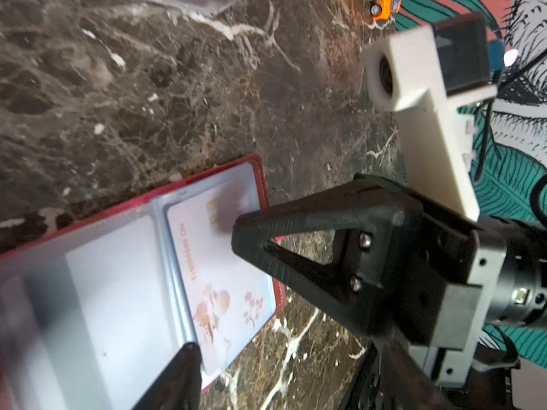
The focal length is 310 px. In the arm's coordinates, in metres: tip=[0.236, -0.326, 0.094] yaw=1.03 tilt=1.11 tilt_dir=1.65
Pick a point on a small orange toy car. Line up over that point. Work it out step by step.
Small orange toy car: at (387, 6)
Where the gripper would land: (149, 316)
Offset right in the picture ≈ 0.318 m
Offset up in the picture ≈ 0.292 m
Picture right, in the arm's axes = (cos(yaw), sin(yaw)) = (cos(1.03), sin(1.03)) = (0.515, 0.857)
Picture up, in the arm's axes = (-sin(yaw), cos(yaw)) = (-0.857, 0.515)
Move = offset right × picture right + offset up × picture up = 0.318 × (0.515, 0.857) + 0.292 × (-0.857, 0.515) = (-0.086, 0.423) m
Target = tip + move = (0.236, -0.326) + (-0.086, 0.423) = (0.150, 0.097) m
Length of the move = √((-0.086)² + 0.423²) = 0.432 m
Already lined up (within 0.02 m)? 0.432 ≥ 0.02, so no
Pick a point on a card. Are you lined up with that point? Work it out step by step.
Card: at (230, 297)
Where the gripper would land: (149, 316)
Offset right in the picture ≈ 0.049 m
Offset up in the picture ≈ -0.004 m
Picture right, in the arm's axes = (cos(yaw), sin(yaw)) = (cos(1.03), sin(1.03)) = (0.515, 0.857)
Picture up, in the arm's axes = (-sin(yaw), cos(yaw)) = (-0.857, 0.515)
Move = offset right × picture right + offset up × picture up = 0.049 × (0.515, 0.857) + (-0.004) × (-0.857, 0.515) = (0.029, 0.040) m
Target = tip + move = (0.236, -0.326) + (0.029, 0.040) = (0.265, -0.286) m
Length of the move = √(0.029² + 0.040²) = 0.049 m
Lined up (within 0.02 m)? 0.049 ≥ 0.02, so no
